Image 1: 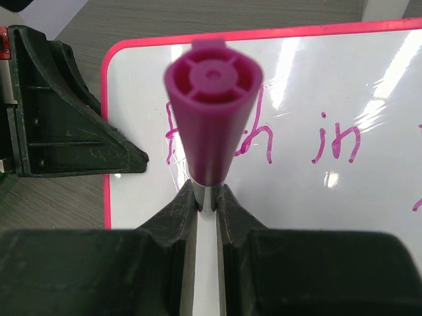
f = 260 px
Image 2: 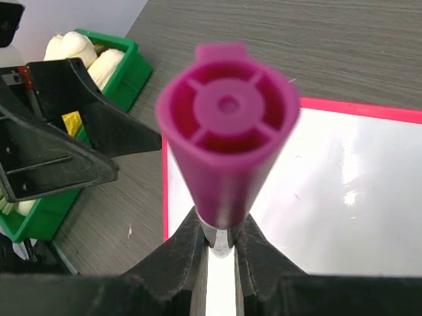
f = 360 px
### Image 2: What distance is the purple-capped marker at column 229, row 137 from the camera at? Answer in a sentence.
That's 0.049 meters.

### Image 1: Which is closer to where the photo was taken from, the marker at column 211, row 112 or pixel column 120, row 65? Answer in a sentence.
That would be the marker at column 211, row 112.

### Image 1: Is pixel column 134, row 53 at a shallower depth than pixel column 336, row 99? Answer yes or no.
No

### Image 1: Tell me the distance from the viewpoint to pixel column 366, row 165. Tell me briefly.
Somewhere near 0.156 meters.

